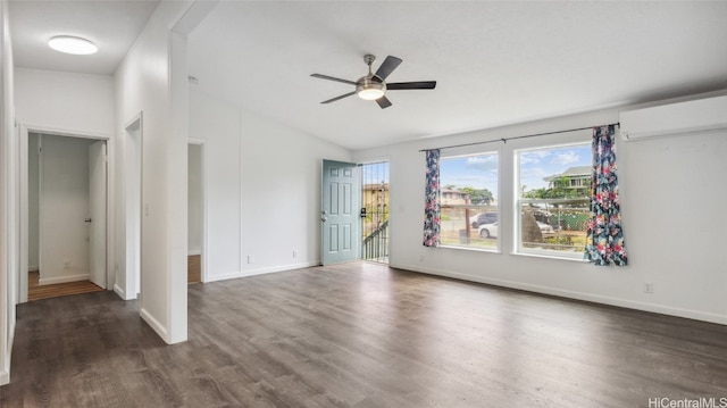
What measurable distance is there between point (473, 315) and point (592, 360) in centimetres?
126

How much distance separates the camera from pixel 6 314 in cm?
235

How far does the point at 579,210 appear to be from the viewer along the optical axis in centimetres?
462

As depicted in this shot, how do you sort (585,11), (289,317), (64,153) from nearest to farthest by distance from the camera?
(585,11) → (289,317) → (64,153)

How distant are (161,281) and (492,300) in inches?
148

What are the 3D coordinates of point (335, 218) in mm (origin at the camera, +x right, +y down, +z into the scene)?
(-569, 302, 7090)

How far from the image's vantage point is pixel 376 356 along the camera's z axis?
2.80m

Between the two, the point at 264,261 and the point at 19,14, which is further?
the point at 264,261

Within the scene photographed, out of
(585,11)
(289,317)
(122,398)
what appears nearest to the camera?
(122,398)

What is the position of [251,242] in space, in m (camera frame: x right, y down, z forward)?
(-1.92, 0.66, 5.95)

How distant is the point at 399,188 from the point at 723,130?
4343 mm

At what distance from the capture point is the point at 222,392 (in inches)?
88.5

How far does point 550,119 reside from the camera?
15.6 ft

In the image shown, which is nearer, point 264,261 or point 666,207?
point 666,207

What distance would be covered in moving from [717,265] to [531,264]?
187 cm

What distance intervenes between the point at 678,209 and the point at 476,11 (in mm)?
3200

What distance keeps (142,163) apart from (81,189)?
2.49 metres

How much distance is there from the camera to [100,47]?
12.7 feet

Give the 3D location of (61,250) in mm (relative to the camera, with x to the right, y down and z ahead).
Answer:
(-4549, 702, 5227)

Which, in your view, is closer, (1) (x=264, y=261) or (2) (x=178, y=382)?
(2) (x=178, y=382)

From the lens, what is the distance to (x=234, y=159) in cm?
576

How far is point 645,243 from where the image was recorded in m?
4.04

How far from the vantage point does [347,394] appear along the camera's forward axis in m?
2.23
